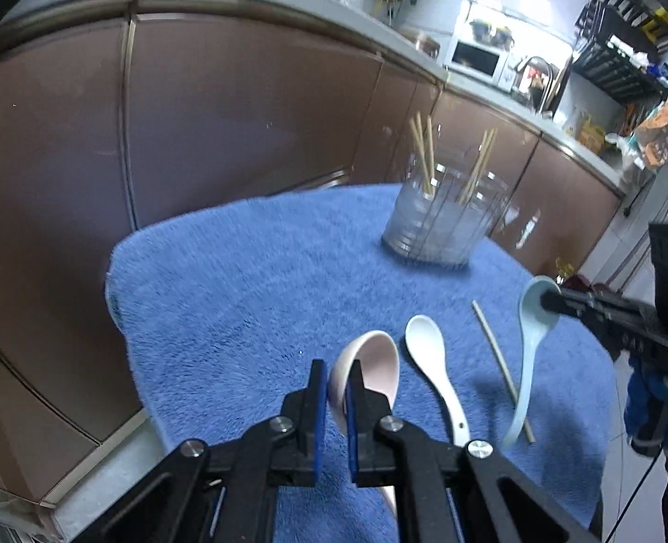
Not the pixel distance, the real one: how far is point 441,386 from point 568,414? 8.0 inches
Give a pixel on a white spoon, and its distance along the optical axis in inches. 435,365, 9.6 inches
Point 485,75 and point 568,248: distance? 41.3 inches
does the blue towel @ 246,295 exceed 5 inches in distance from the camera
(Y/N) Y
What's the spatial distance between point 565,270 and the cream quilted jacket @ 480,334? cream quilted jacket not visible
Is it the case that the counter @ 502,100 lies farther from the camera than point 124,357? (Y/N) Y
